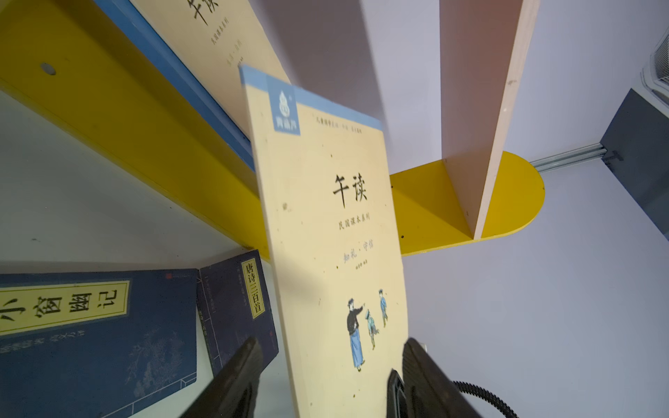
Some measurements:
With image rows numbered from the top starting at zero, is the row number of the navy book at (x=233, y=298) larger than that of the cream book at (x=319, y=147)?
yes
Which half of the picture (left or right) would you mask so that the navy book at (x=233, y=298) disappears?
left
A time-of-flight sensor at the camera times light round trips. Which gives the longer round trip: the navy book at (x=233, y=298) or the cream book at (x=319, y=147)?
the navy book
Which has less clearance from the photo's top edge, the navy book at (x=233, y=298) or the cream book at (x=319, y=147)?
the cream book
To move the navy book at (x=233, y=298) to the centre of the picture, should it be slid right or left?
right
